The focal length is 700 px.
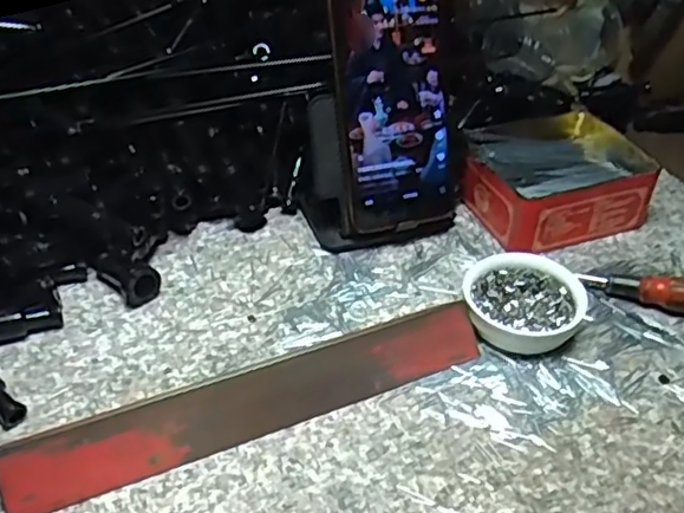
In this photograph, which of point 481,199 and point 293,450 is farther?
point 481,199

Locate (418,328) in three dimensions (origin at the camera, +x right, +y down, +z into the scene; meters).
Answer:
(0.045, 0.042, 0.409)

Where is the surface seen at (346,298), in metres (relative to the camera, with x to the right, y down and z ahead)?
(0.003, 0.027, 0.455)

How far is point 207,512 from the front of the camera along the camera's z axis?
332 mm

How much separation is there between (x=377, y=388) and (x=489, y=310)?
0.296 ft

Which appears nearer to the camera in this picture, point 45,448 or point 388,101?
point 45,448

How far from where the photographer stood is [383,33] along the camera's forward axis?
458mm

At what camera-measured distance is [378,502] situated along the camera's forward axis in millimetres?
336

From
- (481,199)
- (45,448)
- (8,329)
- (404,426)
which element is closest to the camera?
(45,448)

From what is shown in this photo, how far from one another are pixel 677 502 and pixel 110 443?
0.926ft

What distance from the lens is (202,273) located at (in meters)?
0.475

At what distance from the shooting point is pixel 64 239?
46.6 centimetres

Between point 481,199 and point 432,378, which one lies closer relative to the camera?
point 432,378

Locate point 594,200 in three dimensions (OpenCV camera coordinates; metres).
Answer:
(0.179, -0.040, 0.492)

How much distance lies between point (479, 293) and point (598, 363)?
0.268ft

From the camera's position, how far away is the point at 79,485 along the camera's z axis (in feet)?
1.108

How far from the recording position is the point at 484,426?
37.4cm

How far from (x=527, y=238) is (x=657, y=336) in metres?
0.106

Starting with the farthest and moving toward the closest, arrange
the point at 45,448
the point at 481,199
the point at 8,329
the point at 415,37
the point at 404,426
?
1. the point at 481,199
2. the point at 415,37
3. the point at 8,329
4. the point at 404,426
5. the point at 45,448

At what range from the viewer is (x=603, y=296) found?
1.494 feet

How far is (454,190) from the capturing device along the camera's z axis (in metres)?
0.503

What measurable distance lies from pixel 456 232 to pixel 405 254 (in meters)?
0.050

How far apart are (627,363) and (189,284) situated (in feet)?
0.922
